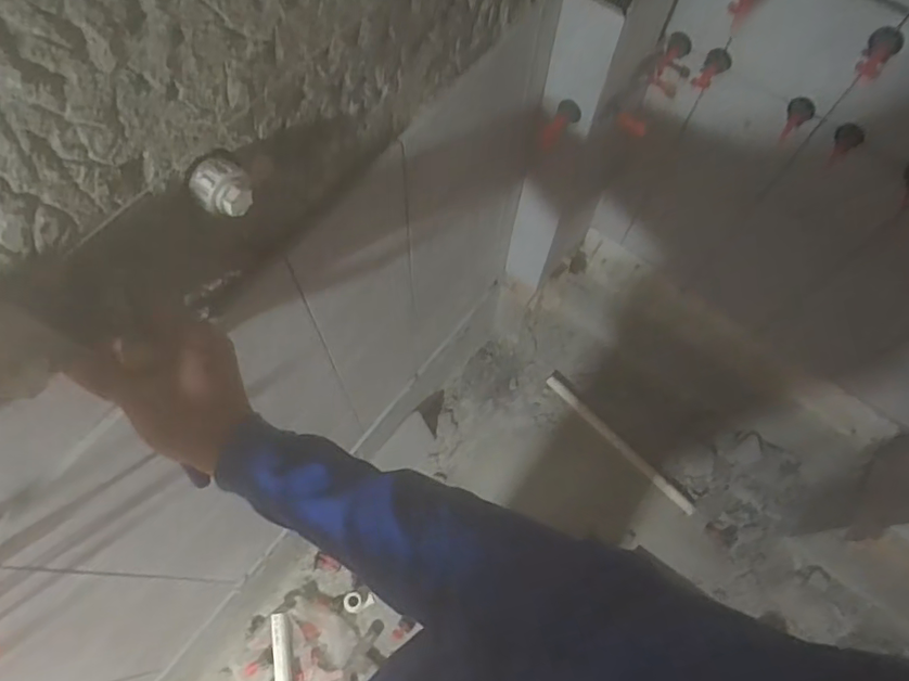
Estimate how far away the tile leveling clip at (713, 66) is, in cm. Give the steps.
Edge pixels: (691, 84), (728, 52)
Physical size ≈ 6.5 cm
Size in the image = √((728 − 691)² + (84 − 52)²) = 49 px
Focal length ≈ 610 px
Depth = focal length × physical size / size in the image = 610 × 6.5 / 49 = 80.9 cm
